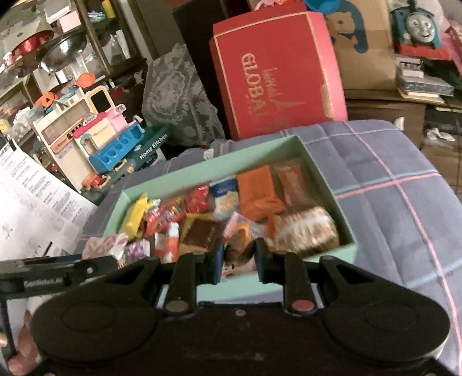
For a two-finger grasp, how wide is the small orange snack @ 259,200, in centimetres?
5.9 cm
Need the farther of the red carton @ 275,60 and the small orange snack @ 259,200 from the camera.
the red carton
